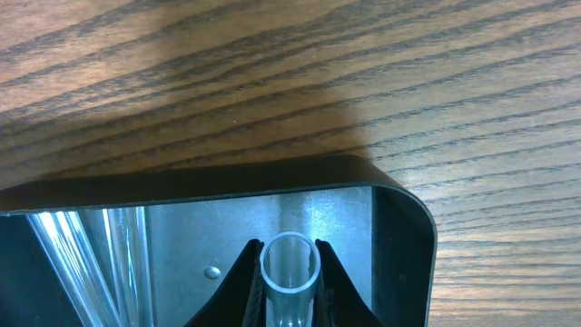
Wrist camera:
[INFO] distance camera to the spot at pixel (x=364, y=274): 6 inches
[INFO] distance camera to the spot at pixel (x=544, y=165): 5 inches
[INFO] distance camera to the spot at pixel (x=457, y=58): 4 inches
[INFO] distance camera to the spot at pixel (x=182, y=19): 4 inches
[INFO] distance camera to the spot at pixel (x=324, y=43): 4 inches
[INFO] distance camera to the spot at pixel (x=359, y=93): 5 inches
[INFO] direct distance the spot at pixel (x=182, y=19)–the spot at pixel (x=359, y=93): 3 inches
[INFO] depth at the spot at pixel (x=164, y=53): 4 inches
